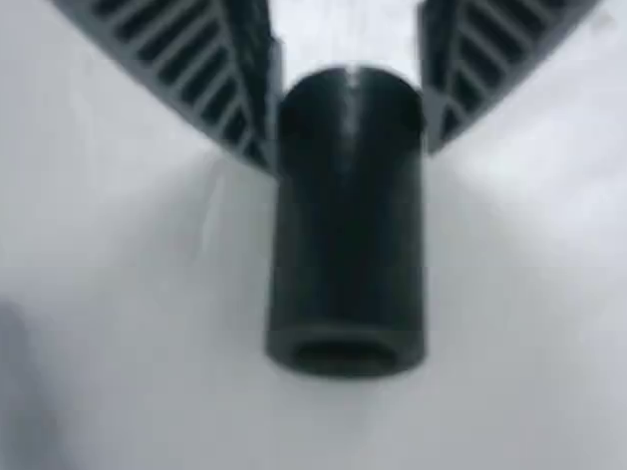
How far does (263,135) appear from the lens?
0.11 m

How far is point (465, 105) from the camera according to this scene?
94 mm

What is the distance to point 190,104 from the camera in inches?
3.52

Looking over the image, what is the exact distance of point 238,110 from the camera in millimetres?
100

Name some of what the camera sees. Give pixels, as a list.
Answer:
- black cylindrical sleeve (347, 246)
